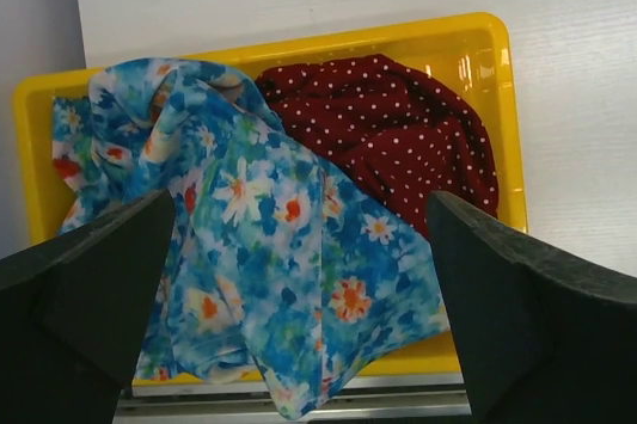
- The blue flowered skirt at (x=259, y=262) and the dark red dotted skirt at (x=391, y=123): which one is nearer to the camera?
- the blue flowered skirt
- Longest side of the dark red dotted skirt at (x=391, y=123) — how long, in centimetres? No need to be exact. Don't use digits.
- seventeen centimetres
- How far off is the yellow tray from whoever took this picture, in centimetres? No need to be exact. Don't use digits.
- thirty-three centimetres
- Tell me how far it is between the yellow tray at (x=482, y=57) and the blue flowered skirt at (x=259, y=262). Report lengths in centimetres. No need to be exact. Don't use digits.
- twenty-one centimetres
